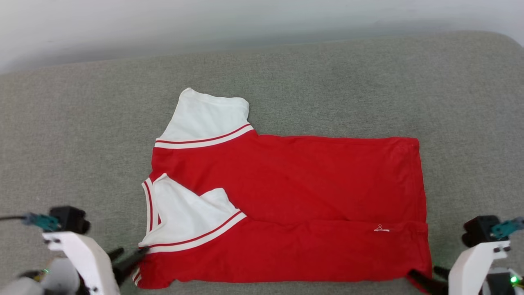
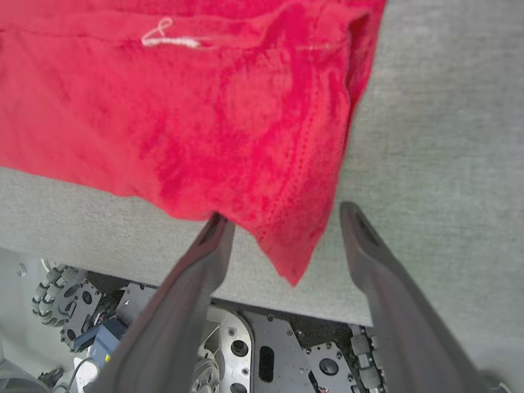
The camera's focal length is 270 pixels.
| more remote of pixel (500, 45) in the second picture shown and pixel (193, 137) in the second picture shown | pixel (193, 137) in the second picture shown |
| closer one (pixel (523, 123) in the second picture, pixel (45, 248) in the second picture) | pixel (523, 123) in the second picture |
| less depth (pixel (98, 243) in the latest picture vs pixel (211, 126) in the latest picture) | pixel (211, 126) in the latest picture |
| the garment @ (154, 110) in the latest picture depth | 12.5 cm |
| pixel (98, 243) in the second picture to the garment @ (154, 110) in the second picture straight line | 11.4 cm |
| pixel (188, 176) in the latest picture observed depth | 12.2 cm |
